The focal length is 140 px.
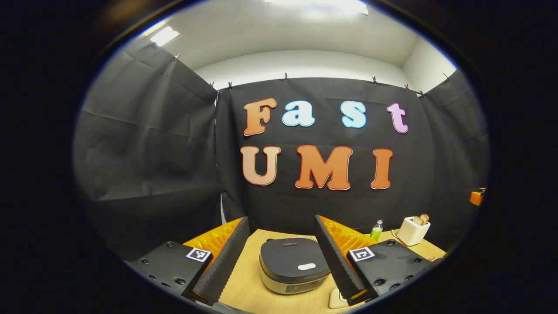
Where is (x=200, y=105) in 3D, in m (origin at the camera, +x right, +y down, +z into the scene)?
(-0.622, -0.468, 0.887)

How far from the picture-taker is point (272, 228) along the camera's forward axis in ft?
3.01

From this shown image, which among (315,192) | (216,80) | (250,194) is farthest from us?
(216,80)

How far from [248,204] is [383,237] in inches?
40.83

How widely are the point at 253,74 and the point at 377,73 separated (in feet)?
4.34

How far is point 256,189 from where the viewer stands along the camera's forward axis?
0.96 m

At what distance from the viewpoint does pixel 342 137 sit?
0.85 m

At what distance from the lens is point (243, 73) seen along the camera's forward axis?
1076mm

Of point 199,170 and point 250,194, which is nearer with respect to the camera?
point 199,170

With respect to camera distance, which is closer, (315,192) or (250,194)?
(315,192)

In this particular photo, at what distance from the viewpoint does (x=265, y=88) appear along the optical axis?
101.6 cm

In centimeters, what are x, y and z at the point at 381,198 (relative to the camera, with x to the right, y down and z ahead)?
(69.0, 31.0, 73.4)

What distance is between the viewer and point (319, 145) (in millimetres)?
880

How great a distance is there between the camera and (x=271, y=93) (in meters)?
1.00

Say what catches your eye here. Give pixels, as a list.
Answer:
- lidded rice cooker [293, 269]

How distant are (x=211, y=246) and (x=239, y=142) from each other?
995 mm

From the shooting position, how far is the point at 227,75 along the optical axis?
1.10 meters

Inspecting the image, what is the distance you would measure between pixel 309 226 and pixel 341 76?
56.13 inches
